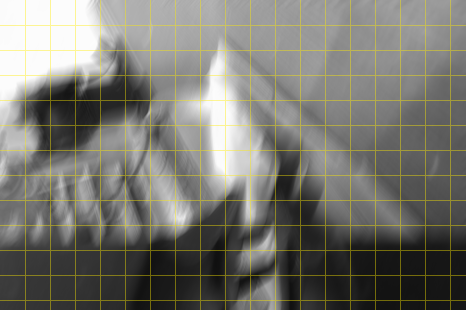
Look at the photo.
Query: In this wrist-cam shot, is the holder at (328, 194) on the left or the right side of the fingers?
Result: right
